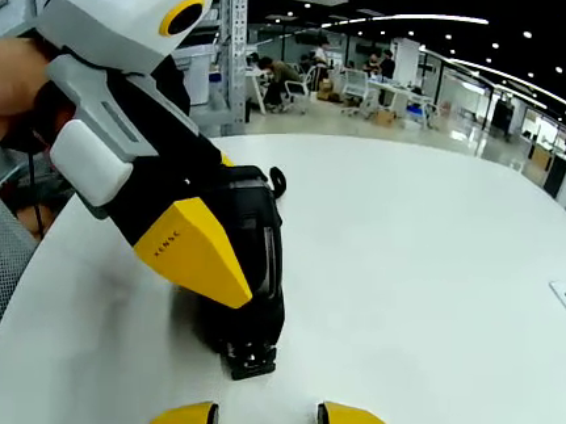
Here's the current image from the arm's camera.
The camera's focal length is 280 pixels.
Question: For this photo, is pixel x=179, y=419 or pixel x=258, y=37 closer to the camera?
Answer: pixel x=179, y=419

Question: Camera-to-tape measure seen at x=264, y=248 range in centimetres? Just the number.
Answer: 12.8

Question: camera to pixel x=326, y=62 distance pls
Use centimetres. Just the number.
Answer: 466.5

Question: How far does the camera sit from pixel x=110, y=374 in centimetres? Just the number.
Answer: 11.6

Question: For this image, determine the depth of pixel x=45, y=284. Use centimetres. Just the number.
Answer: 16.7

